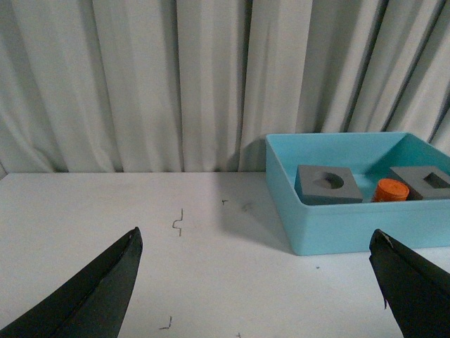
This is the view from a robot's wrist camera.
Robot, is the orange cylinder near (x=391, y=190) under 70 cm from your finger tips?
yes
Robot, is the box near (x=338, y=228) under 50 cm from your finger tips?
yes
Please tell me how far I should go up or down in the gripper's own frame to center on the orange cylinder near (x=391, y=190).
16.9 cm down
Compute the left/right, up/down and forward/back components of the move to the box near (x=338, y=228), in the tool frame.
15.1 cm right, 19.4 cm down, 22.4 cm forward
